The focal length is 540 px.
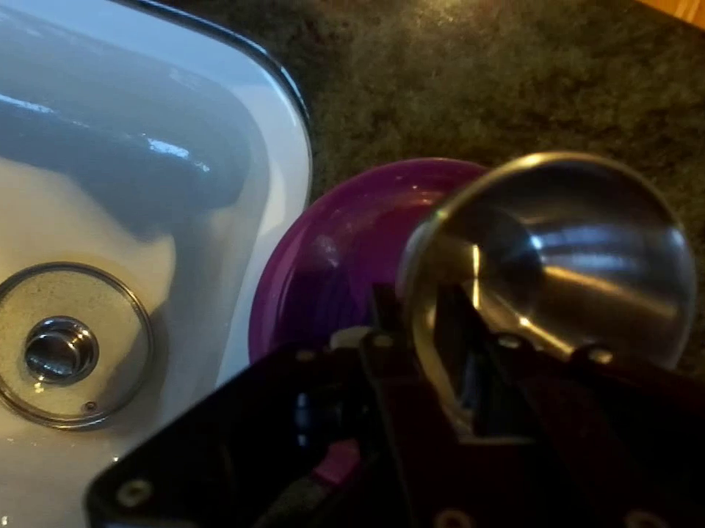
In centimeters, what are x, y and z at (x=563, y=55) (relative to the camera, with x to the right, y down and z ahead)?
(11.3, -11.3, 30.0)

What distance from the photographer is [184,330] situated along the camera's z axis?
496 millimetres

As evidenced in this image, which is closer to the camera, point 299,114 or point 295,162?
point 299,114

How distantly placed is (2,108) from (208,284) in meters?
0.226

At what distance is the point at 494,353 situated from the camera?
0.418ft

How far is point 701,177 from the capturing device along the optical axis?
0.332 metres

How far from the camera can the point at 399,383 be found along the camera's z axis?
0.105m

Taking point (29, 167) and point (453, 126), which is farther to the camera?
point (29, 167)

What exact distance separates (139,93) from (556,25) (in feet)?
0.978

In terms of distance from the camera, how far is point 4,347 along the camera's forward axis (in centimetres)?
47.2

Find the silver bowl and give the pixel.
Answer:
(592,242)

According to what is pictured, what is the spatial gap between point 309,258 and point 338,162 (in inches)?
2.10

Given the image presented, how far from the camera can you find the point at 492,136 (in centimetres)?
30.0

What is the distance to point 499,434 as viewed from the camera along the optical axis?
0.393 ft

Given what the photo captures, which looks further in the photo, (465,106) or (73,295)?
(73,295)

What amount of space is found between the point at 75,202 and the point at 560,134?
15.51 inches

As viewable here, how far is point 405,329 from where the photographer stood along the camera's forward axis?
0.459ft

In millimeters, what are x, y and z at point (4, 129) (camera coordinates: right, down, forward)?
(-295, -114, 438)
